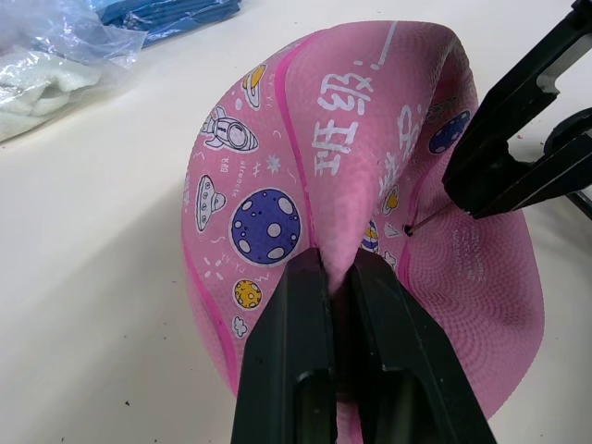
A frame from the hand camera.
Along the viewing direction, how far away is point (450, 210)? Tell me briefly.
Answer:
Looks like 163 mm.
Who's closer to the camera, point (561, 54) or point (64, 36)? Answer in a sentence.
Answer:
That's point (561, 54).
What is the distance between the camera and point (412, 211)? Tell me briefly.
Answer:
Approximately 169 mm.
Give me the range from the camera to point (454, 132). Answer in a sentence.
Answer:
It's roughly 153 mm from the lens.
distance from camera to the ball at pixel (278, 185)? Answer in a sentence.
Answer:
The camera is 114 mm from the ball at pixel (278, 185).
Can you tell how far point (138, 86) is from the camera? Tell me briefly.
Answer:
Around 362 mm.
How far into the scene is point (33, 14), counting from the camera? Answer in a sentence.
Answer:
It's roughly 345 mm from the lens.
